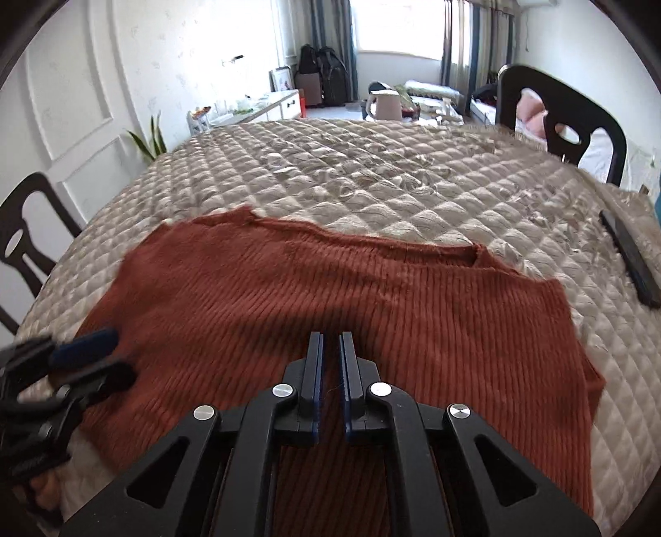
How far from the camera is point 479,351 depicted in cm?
10.1

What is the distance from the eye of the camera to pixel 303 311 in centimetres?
12.3

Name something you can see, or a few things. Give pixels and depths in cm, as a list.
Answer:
- rust-red ribbed sweater [331,297]: 12.9 cm

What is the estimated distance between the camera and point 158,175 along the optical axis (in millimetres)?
300

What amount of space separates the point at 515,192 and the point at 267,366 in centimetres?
28.5

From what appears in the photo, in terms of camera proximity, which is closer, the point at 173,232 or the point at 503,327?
the point at 503,327

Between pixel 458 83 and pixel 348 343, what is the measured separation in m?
4.03

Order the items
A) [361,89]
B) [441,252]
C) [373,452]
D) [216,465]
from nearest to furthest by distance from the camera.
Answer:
1. [216,465]
2. [373,452]
3. [441,252]
4. [361,89]

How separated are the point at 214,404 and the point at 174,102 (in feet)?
6.33

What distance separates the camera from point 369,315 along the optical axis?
119 millimetres

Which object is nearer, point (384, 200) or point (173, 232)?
point (173, 232)

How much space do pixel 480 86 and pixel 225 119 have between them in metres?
3.33

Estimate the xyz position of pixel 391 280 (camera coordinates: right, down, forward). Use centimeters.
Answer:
(3.5, 0.2, 13.6)

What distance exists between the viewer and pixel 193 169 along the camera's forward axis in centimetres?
28.8

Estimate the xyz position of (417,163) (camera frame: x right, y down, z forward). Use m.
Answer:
(0.095, -0.122, 0.243)

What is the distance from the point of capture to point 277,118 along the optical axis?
1.91 m

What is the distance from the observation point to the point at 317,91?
109.37 inches

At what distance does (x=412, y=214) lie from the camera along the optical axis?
0.619 feet
